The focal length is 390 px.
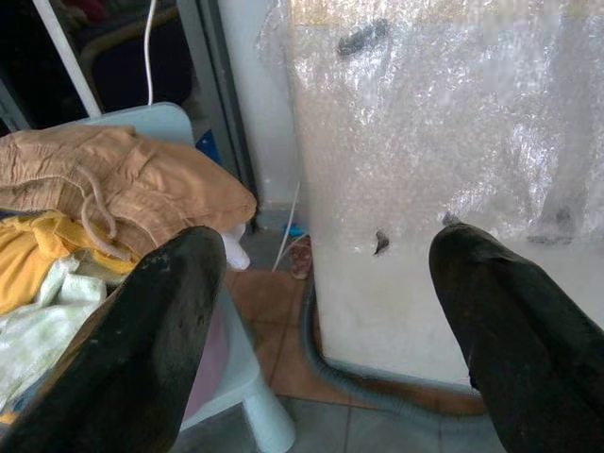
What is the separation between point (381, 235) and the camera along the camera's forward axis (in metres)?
0.494

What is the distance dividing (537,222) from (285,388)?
2.228 feet

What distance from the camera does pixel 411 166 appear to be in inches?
17.10

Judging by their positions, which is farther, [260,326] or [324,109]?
[260,326]

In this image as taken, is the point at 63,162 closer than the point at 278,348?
Yes

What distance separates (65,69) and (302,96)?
102.5 cm

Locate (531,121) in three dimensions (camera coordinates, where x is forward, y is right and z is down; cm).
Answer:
(38.0, 22.2, -10.0)

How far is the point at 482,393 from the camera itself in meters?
0.080

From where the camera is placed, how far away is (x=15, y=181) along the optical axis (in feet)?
1.171

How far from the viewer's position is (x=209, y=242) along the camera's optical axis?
9.5 cm

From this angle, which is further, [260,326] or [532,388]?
[260,326]

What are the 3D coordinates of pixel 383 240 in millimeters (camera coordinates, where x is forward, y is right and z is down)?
(496, 98, 22)

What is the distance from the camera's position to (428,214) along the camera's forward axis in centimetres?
45.8

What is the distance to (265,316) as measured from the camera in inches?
39.99

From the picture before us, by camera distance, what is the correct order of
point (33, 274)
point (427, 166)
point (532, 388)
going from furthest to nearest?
point (427, 166) → point (33, 274) → point (532, 388)

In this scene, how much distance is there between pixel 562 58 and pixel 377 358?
2.181ft

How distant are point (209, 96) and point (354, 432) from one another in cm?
85.9

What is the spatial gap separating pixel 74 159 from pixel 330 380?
0.725 m

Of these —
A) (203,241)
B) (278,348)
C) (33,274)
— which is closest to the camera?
(203,241)

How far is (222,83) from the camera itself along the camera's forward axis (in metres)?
0.951

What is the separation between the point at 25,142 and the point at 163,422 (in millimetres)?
407

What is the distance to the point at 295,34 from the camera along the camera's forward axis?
0.412 metres

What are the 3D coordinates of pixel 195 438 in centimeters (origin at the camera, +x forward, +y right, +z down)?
(83.7, -24.5, 47.3)
